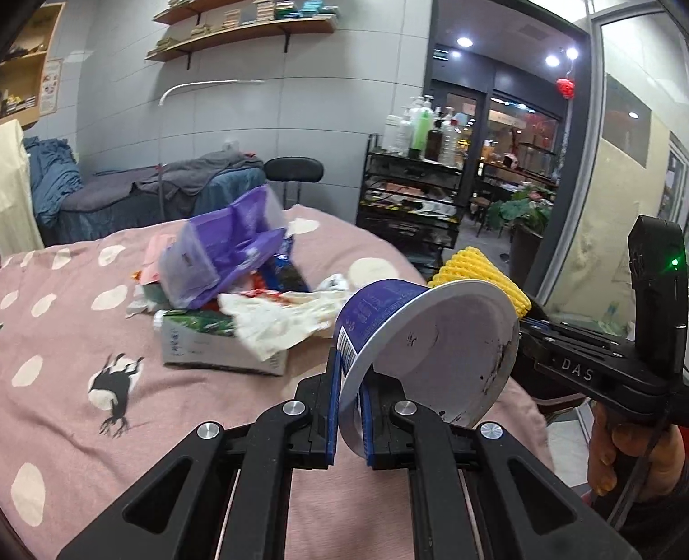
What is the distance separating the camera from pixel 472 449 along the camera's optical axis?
0.06m

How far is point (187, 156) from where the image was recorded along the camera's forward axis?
1.46 meters

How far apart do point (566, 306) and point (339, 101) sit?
1909mm

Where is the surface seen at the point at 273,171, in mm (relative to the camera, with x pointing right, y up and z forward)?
(-366, 559, 1327)

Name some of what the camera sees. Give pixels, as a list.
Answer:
- purple yogurt tub [422, 343]

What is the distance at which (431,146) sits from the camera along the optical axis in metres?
0.90

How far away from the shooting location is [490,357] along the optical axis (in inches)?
4.64

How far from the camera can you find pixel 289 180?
1346 millimetres

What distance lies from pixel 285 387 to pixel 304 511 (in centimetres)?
12.8

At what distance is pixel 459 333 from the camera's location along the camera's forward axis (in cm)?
12.6

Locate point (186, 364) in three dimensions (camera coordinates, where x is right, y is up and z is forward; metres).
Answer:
(-0.148, -0.078, 0.221)

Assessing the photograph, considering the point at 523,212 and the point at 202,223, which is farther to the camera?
the point at 523,212

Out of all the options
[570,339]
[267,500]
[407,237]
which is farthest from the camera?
[407,237]

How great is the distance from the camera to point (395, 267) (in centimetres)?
39.3

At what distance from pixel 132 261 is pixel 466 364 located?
1.675 feet

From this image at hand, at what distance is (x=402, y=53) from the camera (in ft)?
3.36

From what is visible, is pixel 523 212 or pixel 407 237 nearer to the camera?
pixel 407 237

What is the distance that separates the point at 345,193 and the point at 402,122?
58.1 cm
